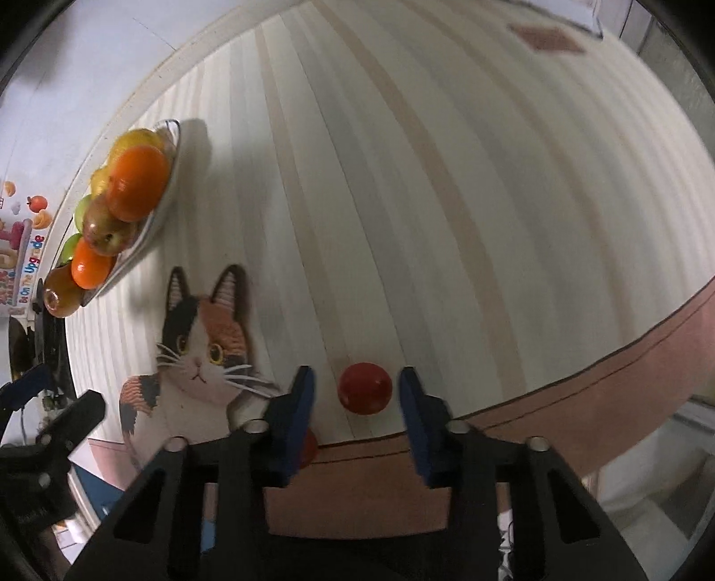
[request] Tell me the distance between the camera and the spot at 449,307. Use cm. Leave out the unit.
[reply] 13.3
[request] How far does the spot at 346,495 lie from the point of view of this shot in cm? Leave out the unit.
[reply] 14.2
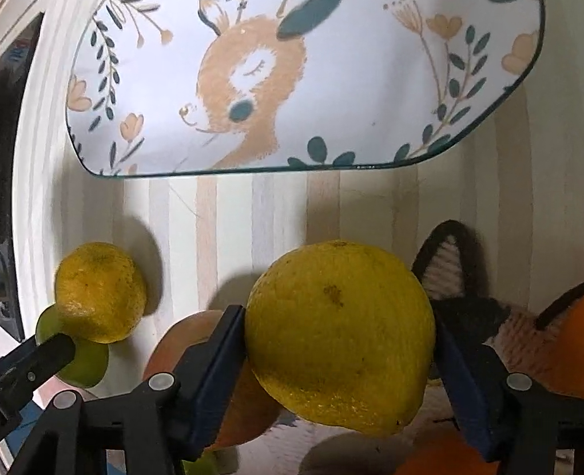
[request] Tell me the distance between the camera and the spot at 440,391. Use cm. Leave out the unit.
[reply] 13.6
[request] How far does the spot at 219,474 lie from the point of view of this shot in cm? Leave out the unit.
[reply] 19.7
